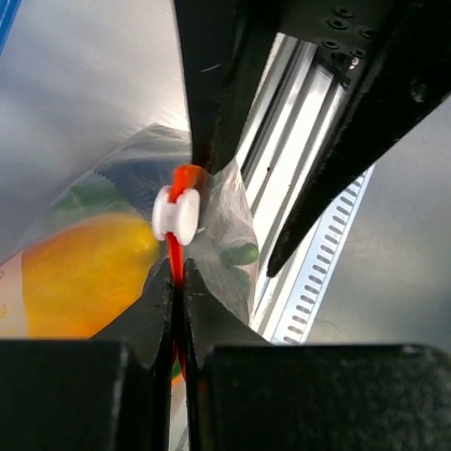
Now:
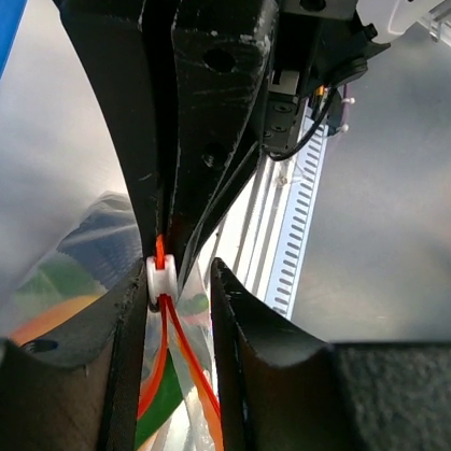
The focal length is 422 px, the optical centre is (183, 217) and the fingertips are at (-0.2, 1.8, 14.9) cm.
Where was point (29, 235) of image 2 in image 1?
[65, 152]
